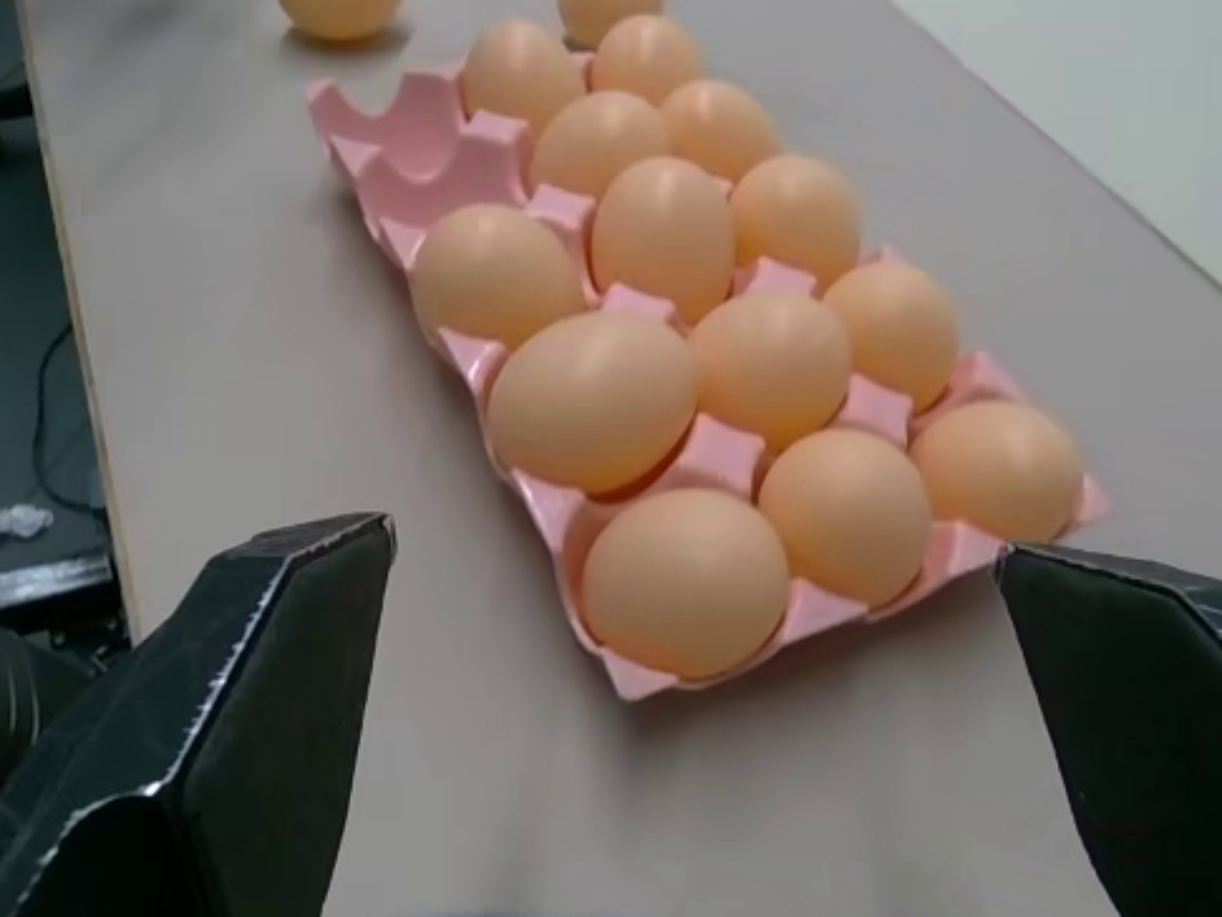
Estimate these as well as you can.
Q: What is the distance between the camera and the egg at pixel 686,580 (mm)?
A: About 193 mm.
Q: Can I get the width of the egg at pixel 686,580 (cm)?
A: I'd estimate 4.1 cm.
